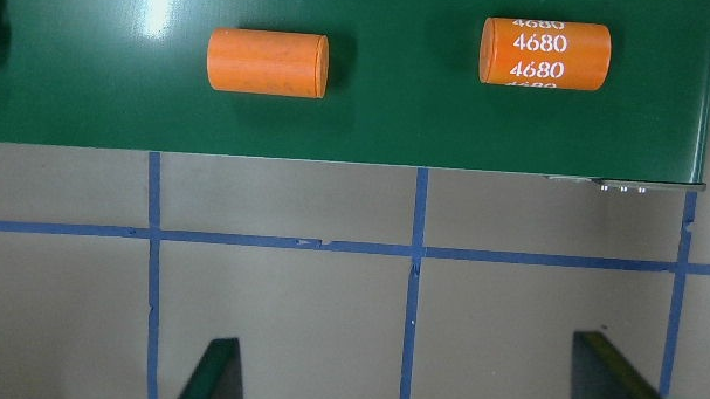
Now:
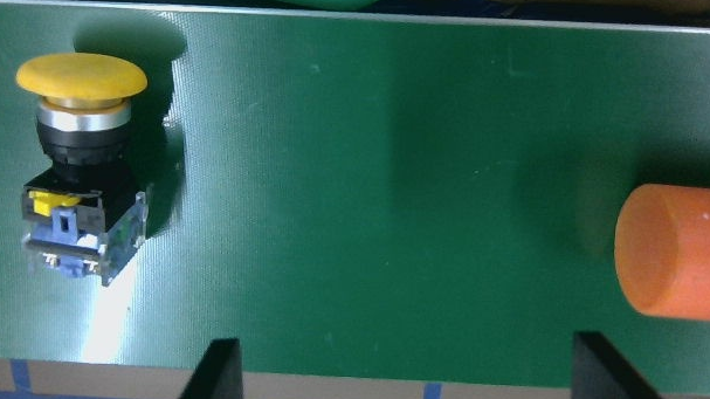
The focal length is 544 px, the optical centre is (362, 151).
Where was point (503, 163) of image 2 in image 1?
[447, 38]
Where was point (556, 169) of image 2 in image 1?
[474, 41]
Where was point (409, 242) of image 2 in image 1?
[401, 81]
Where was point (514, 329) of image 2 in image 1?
[457, 132]
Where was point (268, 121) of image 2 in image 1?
[331, 16]
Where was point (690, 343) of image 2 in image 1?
[553, 141]
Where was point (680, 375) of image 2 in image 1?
[549, 161]
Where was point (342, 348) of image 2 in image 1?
[364, 143]
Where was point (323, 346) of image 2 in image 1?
[354, 143]
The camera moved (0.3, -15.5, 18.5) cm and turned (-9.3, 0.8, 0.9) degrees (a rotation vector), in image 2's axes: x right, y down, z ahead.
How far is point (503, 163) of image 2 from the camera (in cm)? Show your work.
In image 1: (447, 38)
Lens distortion: small
Without the rotation = (447, 38) rotated by (9.3, -0.8, -0.9) degrees = (441, -59)
Disparity in y = -59 − 163 = -222 px
Pixels from centre = -59 − 151 = -210 px
Depth = (focal length × move down − pixels from centre × move ahead) ÷ disparity = (544 × (-15.5) − (-210) × 18.5) ÷ (-222) = (-8432 − (-3885)) ÷ (-222) = -4547 ÷ (-222) = 20.5 cm
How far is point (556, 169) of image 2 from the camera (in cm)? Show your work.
In image 1: (474, 41)
Lens distortion: small
Without the rotation = (474, 41) rotated by (9.3, -0.8, -0.9) degrees = (469, -56)
Disparity in y = -56 − 169 = -225 px
Pixels from centre = -56 − 151 = -207 px
Depth = (focal length × move down − pixels from centre × move ahead) ÷ disparity = (544 × (-15.5) − (-207) × 18.5) ÷ (-225) = (-8432 − (-3829.5)) ÷ (-225) = -4602.5 ÷ (-225) = 20.5 cm
